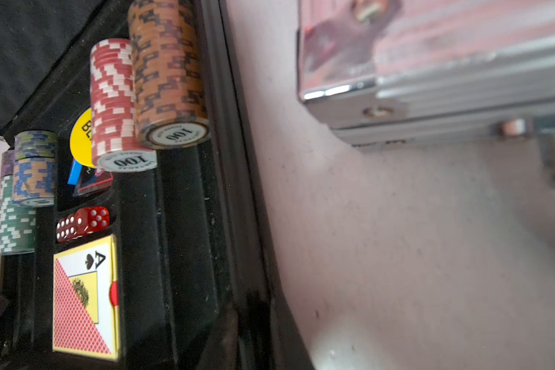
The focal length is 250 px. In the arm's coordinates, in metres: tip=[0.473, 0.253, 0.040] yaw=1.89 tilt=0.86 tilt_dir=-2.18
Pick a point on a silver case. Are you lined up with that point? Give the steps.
Silver case: at (465, 69)
Where the gripper would land, going straight down: (254, 303)
Offset right in the image ~ 0.066 m
Offset up in the image ~ 0.057 m
Image right, in the arm's axes = (cos(yaw), sin(yaw)) = (cos(1.89), sin(1.89)) = (-0.314, 0.949)
Image up, in the arm's axes = (-sin(yaw), cos(yaw)) = (-0.949, -0.314)
Move = offset right * image right + offset up * image up = 0.066 * (-0.314, 0.949) + 0.057 * (-0.949, -0.314) = (-0.075, 0.045) m
New position = tip + move = (0.473, 0.253) + (-0.075, 0.045) = (0.398, 0.298) m
Distance to move = sqrt((-0.075)**2 + 0.045**2) = 0.087 m
Lined up (within 0.02 m)? 0.087 >= 0.02, so no
